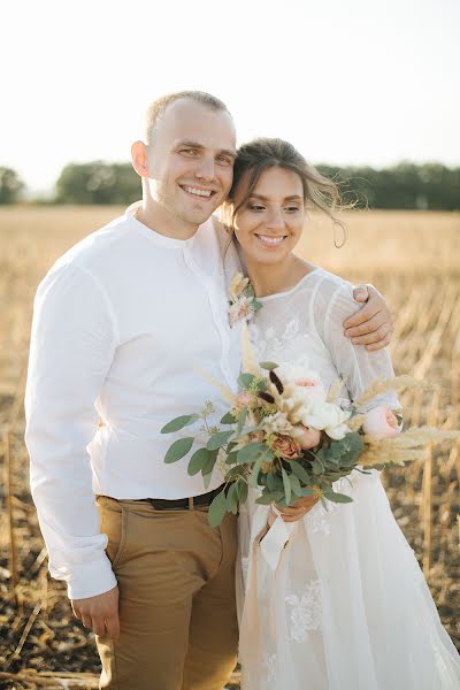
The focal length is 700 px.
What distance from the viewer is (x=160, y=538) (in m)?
2.66

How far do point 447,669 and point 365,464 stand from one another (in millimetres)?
1092

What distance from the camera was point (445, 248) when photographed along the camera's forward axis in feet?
73.9

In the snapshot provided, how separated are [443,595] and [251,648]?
199 centimetres

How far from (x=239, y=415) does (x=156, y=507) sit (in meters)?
0.63

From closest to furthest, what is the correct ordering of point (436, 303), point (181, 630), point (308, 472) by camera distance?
point (308, 472) → point (181, 630) → point (436, 303)

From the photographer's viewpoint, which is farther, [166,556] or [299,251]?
[299,251]

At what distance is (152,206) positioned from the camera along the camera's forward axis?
2816 millimetres

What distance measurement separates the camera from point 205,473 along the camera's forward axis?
243 centimetres

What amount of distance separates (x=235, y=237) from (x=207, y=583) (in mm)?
1538

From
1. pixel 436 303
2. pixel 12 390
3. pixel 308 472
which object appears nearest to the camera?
pixel 308 472

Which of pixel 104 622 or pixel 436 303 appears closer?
pixel 104 622

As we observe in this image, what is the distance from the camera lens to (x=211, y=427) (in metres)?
2.64

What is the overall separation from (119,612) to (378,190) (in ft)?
176

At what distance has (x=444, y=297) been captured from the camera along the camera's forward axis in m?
13.8

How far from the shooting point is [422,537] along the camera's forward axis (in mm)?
5070

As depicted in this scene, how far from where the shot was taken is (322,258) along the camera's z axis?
18.5 meters

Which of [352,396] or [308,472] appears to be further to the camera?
[352,396]

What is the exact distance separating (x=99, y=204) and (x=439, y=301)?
50.7 m

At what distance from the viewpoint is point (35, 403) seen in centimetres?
247

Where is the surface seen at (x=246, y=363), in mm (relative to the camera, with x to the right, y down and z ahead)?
(55, 63, 2336)

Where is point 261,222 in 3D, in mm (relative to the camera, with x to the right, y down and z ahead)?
(135, -524, 3006)

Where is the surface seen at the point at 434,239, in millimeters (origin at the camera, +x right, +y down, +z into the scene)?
(7151, -3686, 24625)
